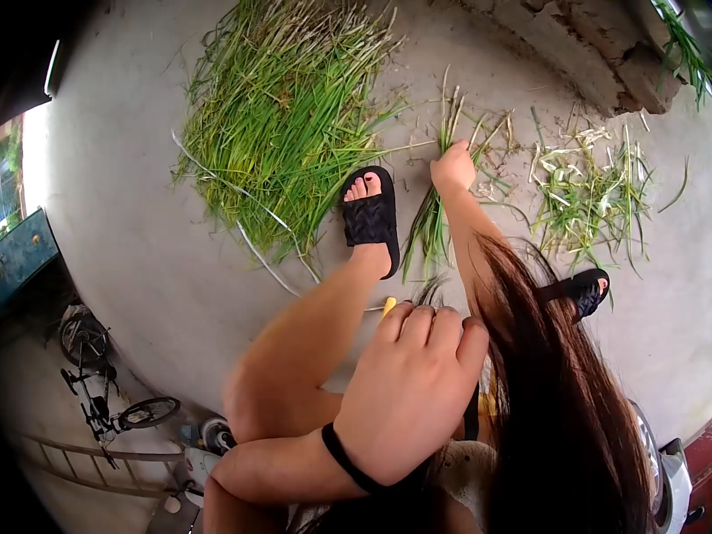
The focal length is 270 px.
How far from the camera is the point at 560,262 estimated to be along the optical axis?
1.677 ft

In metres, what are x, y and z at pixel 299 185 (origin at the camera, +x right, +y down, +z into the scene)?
(-0.127, -0.177, 0.573)

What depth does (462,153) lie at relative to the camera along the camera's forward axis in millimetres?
411

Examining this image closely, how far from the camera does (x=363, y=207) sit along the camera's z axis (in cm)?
50.7

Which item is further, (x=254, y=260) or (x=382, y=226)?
(x=254, y=260)

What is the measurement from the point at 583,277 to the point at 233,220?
0.925 m

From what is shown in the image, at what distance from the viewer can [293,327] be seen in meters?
0.326

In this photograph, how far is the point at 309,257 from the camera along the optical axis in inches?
27.07

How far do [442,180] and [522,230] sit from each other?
0.812 ft

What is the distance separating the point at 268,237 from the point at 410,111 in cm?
45.8

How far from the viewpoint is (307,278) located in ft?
2.345

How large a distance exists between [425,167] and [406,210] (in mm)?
100

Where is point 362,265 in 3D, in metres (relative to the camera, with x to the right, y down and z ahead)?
(0.011, -0.002, 0.491)

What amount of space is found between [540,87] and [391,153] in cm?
34.1

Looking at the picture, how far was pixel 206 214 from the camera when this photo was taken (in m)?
0.712

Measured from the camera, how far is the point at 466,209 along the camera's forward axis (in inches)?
13.43

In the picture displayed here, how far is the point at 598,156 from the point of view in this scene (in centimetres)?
36.3

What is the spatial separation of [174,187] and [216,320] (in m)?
0.533

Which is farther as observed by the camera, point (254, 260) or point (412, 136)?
point (254, 260)

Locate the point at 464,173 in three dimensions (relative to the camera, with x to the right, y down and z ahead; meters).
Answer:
(0.182, -0.161, 0.418)
